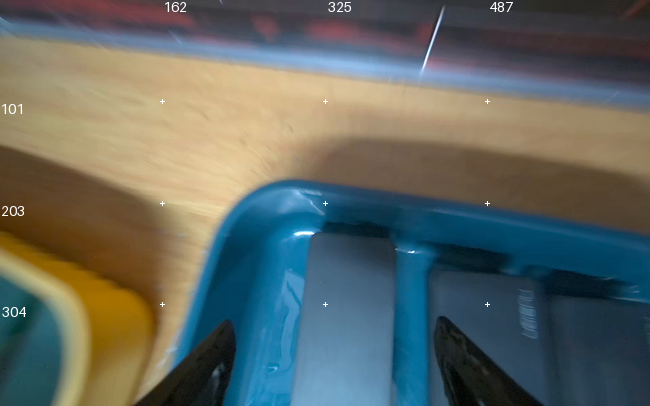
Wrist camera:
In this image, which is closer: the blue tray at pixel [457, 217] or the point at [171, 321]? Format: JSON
{"answer": "blue tray at pixel [457, 217]"}
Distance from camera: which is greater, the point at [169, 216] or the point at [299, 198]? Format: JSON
{"answer": "point at [169, 216]"}
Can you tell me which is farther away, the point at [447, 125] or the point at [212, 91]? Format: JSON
{"answer": "point at [212, 91]"}
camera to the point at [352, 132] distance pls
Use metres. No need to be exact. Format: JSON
{"answer_m": 0.24}
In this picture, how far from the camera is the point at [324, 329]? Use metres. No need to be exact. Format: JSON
{"answer_m": 0.16}
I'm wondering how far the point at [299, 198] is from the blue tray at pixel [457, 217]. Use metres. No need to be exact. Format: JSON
{"answer_m": 0.10}
